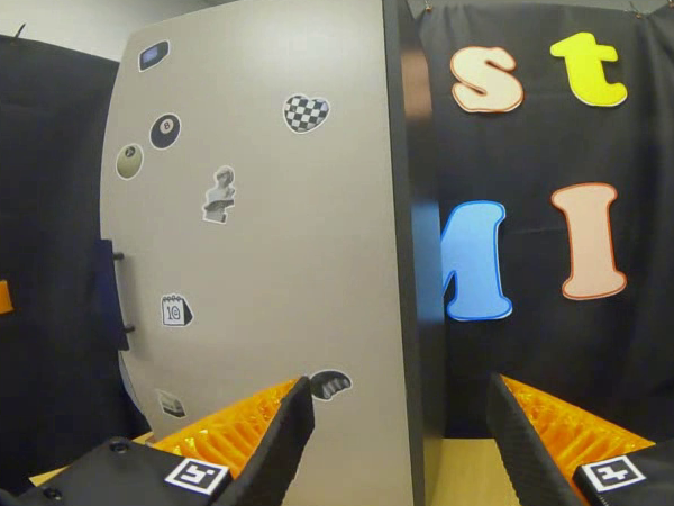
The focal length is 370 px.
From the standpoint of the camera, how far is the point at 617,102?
61.1 centimetres

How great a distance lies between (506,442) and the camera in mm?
107

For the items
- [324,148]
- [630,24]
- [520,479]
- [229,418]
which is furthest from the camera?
[630,24]

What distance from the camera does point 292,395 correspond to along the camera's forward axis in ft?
0.457

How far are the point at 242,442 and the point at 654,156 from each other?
0.974 metres

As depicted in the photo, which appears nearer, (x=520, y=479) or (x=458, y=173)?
(x=520, y=479)

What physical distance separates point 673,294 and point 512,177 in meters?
0.509

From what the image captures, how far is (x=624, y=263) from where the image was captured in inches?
24.58

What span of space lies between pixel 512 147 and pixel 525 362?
1.849 feet

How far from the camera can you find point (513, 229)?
0.706 meters

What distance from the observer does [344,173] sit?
306 mm

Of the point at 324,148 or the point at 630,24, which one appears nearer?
the point at 324,148

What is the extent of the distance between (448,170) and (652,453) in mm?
757

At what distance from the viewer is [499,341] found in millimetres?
720

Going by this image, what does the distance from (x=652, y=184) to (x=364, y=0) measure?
2.585 ft

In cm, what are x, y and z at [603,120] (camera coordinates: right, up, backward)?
(62.9, 36.1, -63.0)

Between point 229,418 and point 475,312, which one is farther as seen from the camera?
point 475,312

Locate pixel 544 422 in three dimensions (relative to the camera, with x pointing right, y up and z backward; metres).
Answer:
(0.066, -0.067, -0.094)

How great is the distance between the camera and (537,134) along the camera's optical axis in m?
0.685

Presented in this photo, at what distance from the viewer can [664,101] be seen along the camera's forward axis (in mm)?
541

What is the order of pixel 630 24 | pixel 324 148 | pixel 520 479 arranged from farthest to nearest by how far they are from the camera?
pixel 630 24 → pixel 324 148 → pixel 520 479

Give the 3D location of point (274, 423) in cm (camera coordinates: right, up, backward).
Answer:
(-2.4, -6.7, -11.2)
